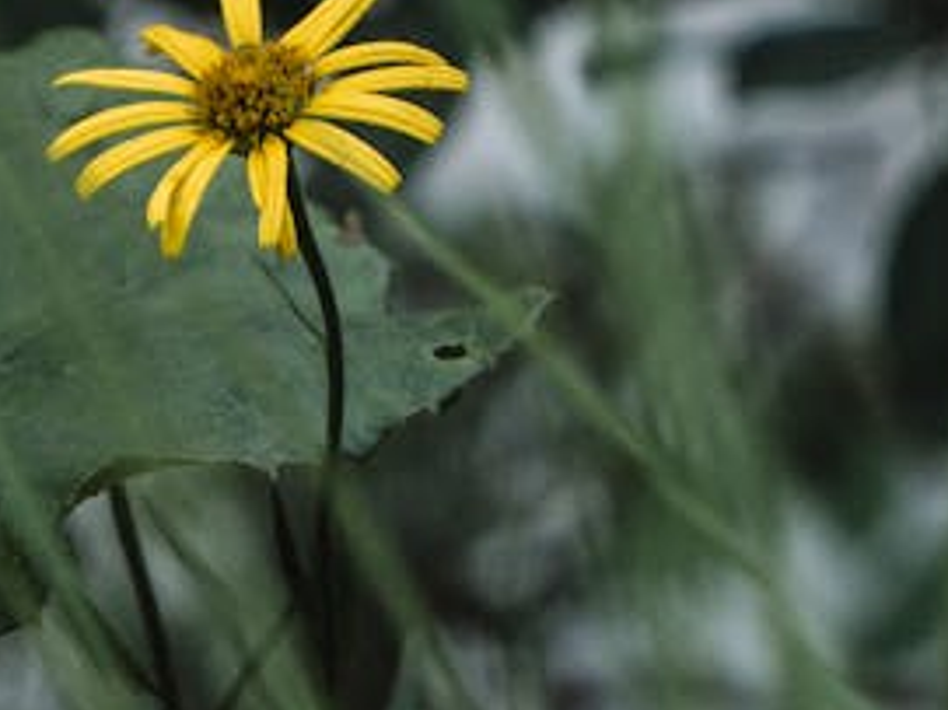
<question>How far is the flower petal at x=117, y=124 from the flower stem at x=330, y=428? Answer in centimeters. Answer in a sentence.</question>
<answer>Going straight from the flower petal at x=117, y=124 to the flower stem at x=330, y=428 covers 4.9 cm.</answer>
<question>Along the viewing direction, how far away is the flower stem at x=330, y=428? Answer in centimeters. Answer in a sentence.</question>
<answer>Looking through the camera, the flower stem at x=330, y=428 is about 44.7 cm away.</answer>
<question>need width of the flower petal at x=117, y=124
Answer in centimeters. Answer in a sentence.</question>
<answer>A grasp on the flower petal at x=117, y=124 requires a jaw opening of about 0.3 cm.</answer>
